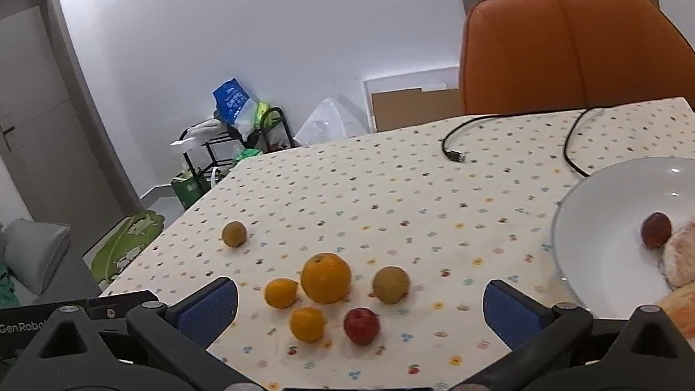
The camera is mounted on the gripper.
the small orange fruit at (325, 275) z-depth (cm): 27.6
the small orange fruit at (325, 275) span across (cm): 3.7
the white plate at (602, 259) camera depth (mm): 228
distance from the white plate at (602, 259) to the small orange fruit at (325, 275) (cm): 20.0
